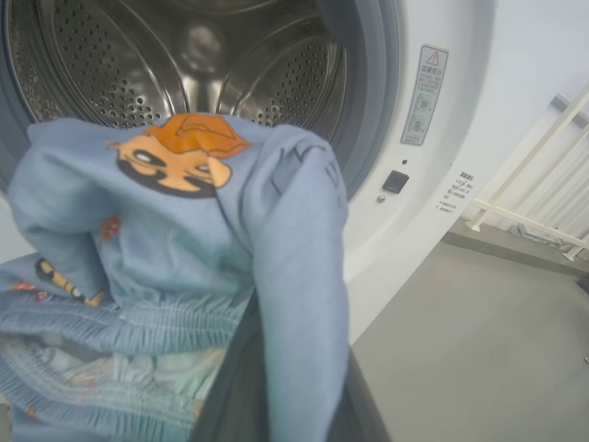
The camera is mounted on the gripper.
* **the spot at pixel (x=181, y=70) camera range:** 53.3 centimetres.
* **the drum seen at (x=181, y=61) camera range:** 52.5 centimetres.
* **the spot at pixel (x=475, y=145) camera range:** 29.1 centimetres.
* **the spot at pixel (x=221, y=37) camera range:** 51.4 centimetres.
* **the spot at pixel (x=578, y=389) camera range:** 89.8 centimetres.
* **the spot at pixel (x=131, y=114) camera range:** 56.4 centimetres.
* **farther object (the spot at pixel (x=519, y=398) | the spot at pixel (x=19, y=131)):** The spot at pixel (x=519, y=398).
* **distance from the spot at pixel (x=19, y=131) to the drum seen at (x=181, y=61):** 33.8 centimetres.
